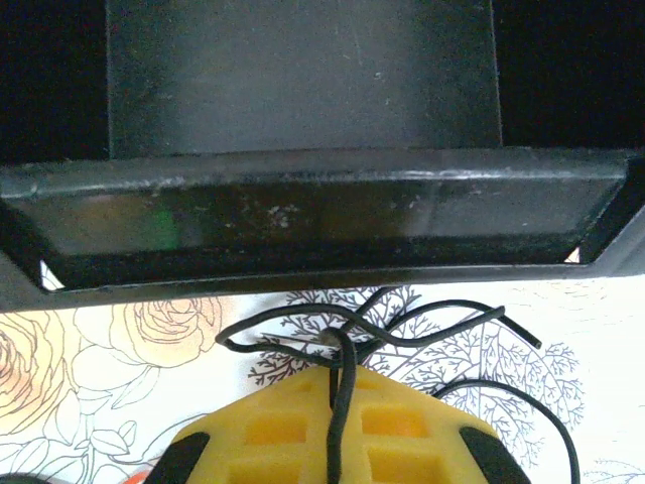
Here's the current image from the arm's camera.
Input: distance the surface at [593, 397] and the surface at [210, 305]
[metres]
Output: 0.102 metres
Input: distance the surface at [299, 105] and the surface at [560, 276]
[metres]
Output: 0.069 metres
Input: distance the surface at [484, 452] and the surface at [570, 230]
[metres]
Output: 0.037 metres
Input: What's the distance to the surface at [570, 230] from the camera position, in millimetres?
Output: 63 millimetres
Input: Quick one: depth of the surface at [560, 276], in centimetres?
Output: 7.0 centimetres
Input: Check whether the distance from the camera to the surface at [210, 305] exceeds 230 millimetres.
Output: no
